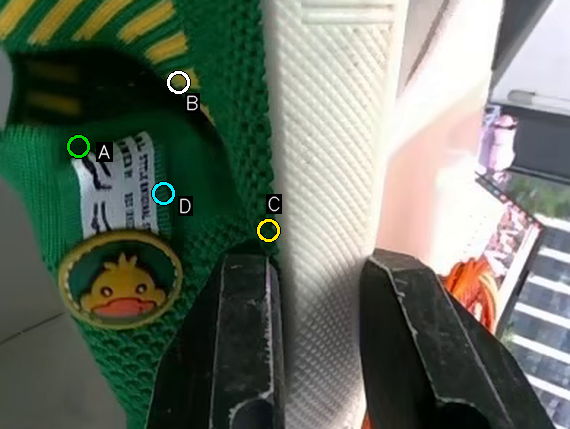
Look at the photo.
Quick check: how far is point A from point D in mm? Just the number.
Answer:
19
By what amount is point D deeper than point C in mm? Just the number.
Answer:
29
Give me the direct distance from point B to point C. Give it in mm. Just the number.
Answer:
43
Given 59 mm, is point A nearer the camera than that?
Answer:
no
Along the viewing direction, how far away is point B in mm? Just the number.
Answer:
113
